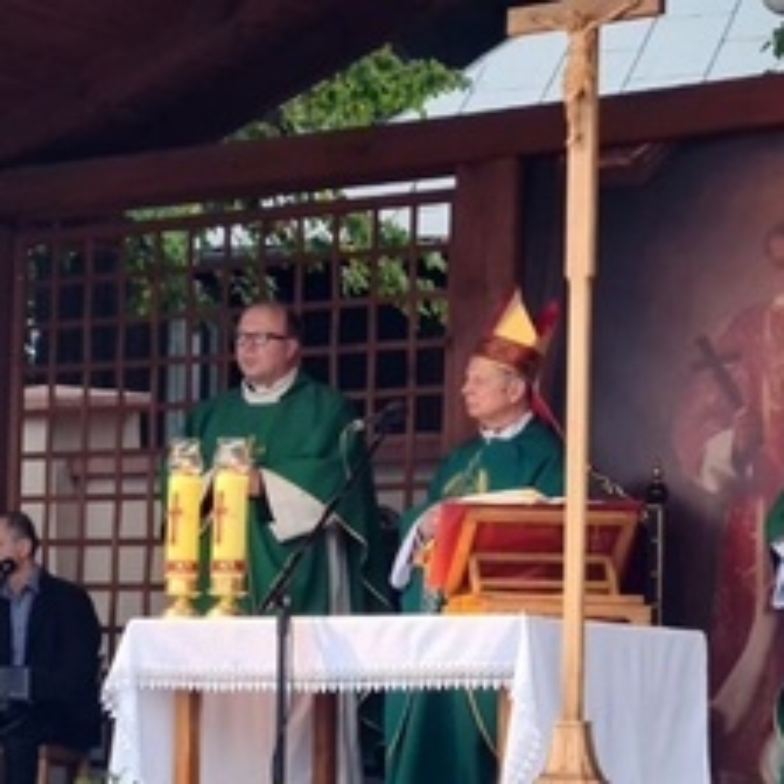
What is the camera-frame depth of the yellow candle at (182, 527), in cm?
699.6
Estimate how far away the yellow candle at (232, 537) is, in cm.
707.4
